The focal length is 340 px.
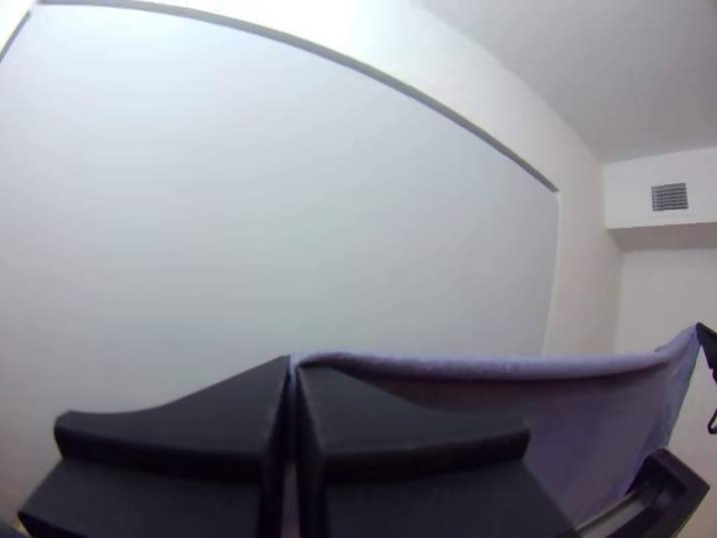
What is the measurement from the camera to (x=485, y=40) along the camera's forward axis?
0.988 m

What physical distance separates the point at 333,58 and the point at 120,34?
53.2 centimetres

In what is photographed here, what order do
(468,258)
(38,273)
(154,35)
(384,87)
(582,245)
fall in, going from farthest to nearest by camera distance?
(582,245) > (468,258) > (384,87) > (154,35) > (38,273)

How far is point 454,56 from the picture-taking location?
952 millimetres

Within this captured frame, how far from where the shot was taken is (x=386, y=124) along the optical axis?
815 millimetres

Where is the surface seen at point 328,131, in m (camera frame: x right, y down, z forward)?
(-0.060, -0.315, 0.741)

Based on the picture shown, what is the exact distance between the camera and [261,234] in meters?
0.669

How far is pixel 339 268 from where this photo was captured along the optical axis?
74.7 cm

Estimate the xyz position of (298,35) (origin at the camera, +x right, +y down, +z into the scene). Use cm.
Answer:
(-11.9, -58.3, 70.4)

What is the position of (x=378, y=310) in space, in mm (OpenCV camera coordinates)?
(48, 95, 792)

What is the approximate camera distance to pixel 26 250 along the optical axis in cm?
44.1

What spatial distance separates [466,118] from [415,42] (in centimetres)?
27.7

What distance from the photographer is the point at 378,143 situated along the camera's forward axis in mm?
802

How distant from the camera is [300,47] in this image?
716 mm

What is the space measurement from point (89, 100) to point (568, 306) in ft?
5.483

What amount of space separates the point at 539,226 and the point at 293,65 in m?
0.951

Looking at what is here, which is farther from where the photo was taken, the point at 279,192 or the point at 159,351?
the point at 279,192

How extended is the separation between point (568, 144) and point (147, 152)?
1597 millimetres

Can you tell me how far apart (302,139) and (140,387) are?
62.7 cm

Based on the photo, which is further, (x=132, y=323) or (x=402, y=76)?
(x=402, y=76)

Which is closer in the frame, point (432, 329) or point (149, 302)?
point (149, 302)

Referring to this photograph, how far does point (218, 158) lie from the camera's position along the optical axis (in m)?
0.630

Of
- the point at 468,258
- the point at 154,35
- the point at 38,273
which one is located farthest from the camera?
the point at 468,258
